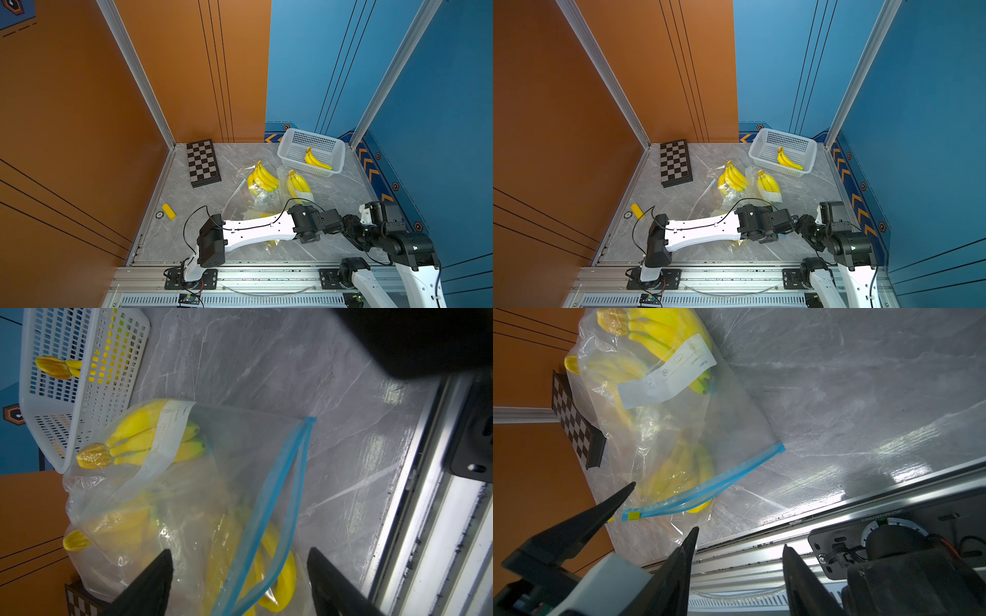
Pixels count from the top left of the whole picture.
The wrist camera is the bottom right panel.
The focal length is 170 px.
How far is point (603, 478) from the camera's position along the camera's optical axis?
63.2 cm

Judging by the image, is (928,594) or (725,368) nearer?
(928,594)

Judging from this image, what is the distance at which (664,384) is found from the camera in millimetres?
246

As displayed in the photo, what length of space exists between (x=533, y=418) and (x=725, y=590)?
3.257ft

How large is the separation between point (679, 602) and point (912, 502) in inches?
10.46

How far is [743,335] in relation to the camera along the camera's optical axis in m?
0.274

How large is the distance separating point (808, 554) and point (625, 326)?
444 millimetres

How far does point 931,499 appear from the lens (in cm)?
19.3

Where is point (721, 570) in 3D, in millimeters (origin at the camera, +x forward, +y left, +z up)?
(401, 29, -243)

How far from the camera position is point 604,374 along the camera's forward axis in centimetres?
27.5

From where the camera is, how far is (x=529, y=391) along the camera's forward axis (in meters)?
0.656

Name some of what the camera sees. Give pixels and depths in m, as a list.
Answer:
- yellow slider (633, 516): 0.213 m
- zip-top bag (733, 436): 0.316 m

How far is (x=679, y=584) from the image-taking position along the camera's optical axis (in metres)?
0.086

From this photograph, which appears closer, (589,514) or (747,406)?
(589,514)

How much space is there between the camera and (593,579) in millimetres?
65

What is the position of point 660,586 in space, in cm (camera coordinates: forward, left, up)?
(6.8, 2.9, -4.7)

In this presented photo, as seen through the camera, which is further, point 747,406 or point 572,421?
point 572,421

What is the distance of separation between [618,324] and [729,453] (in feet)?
0.829
